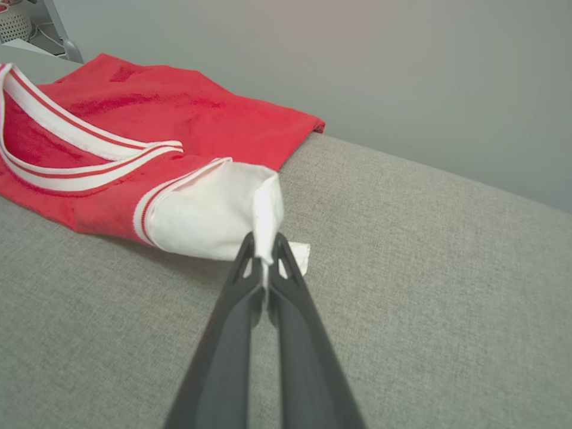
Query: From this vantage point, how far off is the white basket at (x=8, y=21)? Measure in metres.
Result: The camera is separated from the white basket at (x=8, y=21) by 1.032 m.
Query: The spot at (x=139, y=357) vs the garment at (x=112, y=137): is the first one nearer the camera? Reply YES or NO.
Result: YES.
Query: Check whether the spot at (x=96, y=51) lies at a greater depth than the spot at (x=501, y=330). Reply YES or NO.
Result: YES.
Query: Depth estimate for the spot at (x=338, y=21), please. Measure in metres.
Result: The camera is separated from the spot at (x=338, y=21) by 0.413 m.
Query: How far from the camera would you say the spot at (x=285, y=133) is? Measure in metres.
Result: The distance from the camera to the spot at (x=285, y=133) comes out to 0.311 m.
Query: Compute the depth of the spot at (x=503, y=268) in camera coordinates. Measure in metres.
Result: The estimated depth of the spot at (x=503, y=268) from the camera is 0.250 m.
